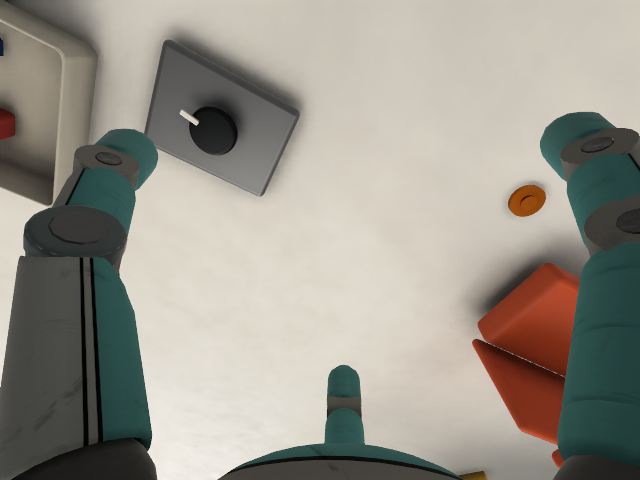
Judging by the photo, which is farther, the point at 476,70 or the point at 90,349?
the point at 476,70

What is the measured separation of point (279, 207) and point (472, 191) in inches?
8.39

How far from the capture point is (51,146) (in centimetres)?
33.8

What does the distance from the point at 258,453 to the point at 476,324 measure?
1.753 ft

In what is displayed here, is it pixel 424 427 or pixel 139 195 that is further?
pixel 424 427

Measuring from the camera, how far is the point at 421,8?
26.4 cm

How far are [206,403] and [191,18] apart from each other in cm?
58.9

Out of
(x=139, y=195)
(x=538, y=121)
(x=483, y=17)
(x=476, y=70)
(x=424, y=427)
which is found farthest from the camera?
(x=424, y=427)

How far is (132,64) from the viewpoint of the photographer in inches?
11.64

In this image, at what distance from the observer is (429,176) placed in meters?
0.340

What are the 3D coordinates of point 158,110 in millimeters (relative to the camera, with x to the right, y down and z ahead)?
(-151, -121, 299)

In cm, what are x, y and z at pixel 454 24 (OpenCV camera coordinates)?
(11.3, -18.1, 26.9)

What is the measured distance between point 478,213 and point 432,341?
21.3 cm

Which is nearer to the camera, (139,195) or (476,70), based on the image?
(476,70)

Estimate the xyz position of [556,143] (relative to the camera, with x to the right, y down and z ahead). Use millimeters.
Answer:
(88, -36, 119)

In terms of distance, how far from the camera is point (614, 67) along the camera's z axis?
28.0 centimetres

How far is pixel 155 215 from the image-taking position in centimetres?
38.0

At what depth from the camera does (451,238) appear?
378mm

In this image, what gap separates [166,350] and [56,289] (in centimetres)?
50.8

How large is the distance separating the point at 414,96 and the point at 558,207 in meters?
0.206

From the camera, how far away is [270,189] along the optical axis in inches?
14.00

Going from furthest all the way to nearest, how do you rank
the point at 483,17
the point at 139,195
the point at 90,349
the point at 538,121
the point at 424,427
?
the point at 424,427
the point at 139,195
the point at 538,121
the point at 483,17
the point at 90,349

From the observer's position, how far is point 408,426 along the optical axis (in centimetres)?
59.7
